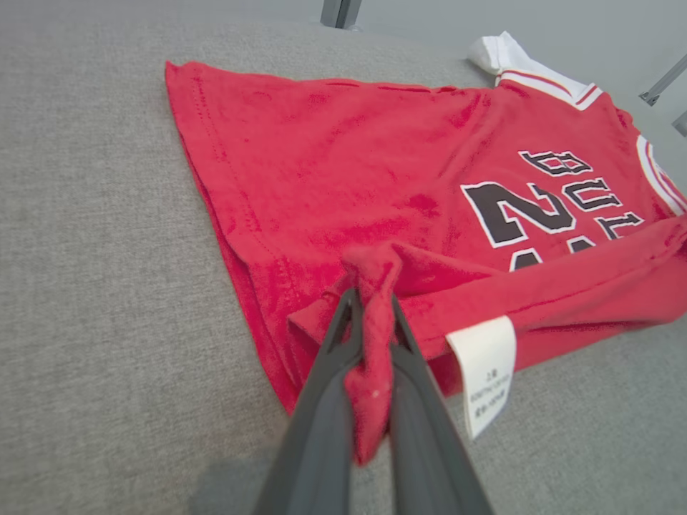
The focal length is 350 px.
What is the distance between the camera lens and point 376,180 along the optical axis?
187mm

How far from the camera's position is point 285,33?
26.7 centimetres

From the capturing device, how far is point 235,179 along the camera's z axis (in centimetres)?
16.7

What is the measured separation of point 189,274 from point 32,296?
4.9 centimetres

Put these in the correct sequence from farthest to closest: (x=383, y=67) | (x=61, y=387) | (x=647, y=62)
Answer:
(x=647, y=62) → (x=383, y=67) → (x=61, y=387)

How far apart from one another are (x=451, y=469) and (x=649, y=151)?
39.0 cm

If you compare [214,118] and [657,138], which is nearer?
[214,118]

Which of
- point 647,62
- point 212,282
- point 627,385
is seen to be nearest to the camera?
point 212,282

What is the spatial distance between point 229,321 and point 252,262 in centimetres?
2.3

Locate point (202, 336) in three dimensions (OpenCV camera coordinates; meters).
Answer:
(-0.050, 0.028, 0.131)

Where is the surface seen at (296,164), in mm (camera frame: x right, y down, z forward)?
(-24, -48, 182)

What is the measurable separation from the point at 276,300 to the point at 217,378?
0.109 ft

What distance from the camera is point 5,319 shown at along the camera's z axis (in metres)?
0.119

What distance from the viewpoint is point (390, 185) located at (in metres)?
0.187

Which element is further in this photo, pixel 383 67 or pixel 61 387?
pixel 383 67

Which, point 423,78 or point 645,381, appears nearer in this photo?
point 645,381

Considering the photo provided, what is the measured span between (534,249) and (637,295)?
0.064 metres

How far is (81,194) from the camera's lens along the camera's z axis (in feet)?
0.484

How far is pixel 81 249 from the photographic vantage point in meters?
0.136

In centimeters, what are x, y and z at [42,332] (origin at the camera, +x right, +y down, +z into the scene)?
(-9.7, 2.4, 11.9)

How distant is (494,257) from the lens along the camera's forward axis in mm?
181

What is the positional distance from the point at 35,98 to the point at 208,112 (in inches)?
3.04

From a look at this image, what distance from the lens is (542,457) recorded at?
0.479 ft
